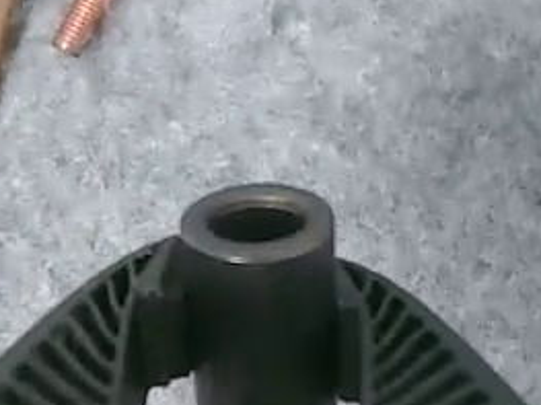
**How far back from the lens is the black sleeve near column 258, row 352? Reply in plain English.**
The depth is 121 mm.

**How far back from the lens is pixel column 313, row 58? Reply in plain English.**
The depth is 239 mm.

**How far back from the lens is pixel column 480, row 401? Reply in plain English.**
The depth is 100 mm.

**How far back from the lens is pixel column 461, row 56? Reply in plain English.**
The depth is 228 mm.

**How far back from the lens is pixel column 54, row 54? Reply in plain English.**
The depth is 261 mm.

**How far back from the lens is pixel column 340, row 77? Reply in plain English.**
The depth is 236 mm.

